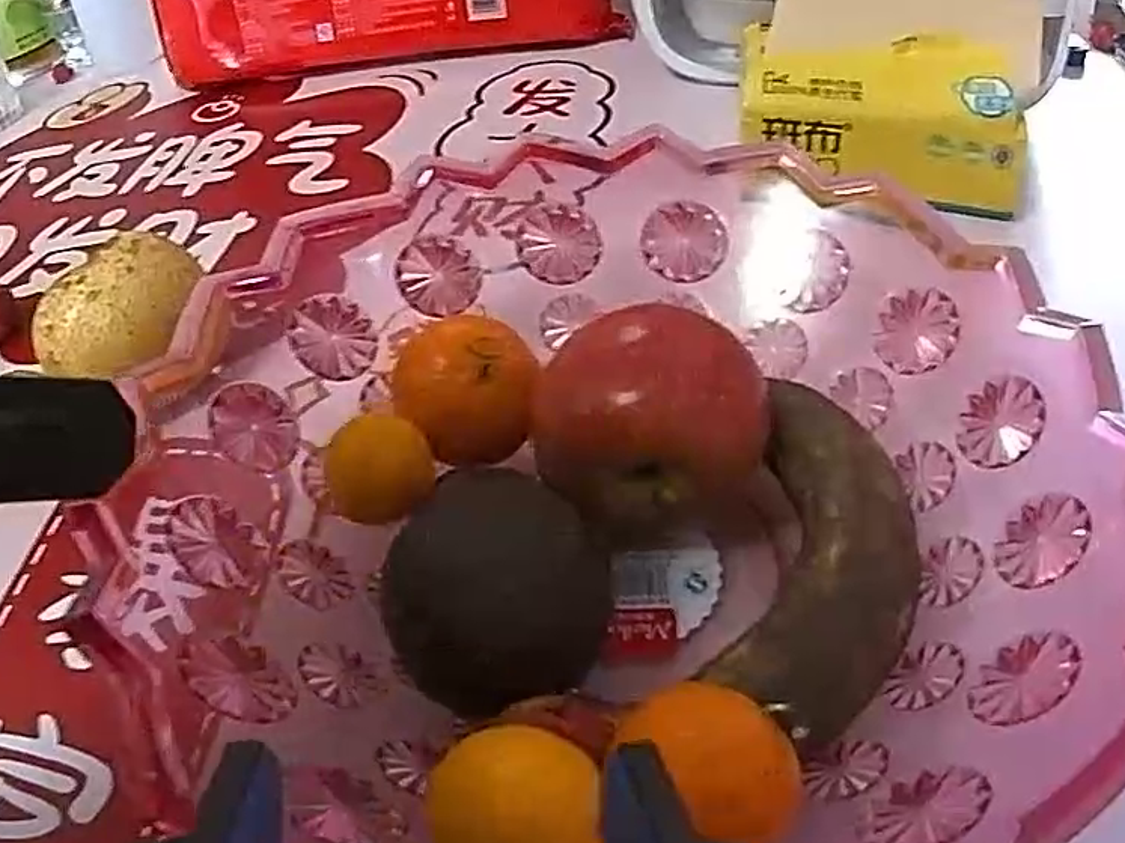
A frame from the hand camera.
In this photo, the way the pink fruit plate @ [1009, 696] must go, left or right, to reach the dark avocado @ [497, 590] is left.
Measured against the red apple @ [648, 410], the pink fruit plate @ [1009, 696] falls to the right in the image.
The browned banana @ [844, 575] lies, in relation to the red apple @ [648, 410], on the right side of it in the image.
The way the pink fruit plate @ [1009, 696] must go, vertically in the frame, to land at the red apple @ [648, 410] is up.
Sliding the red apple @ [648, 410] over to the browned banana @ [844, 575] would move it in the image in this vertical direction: down.
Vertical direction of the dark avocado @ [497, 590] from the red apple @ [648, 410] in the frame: down
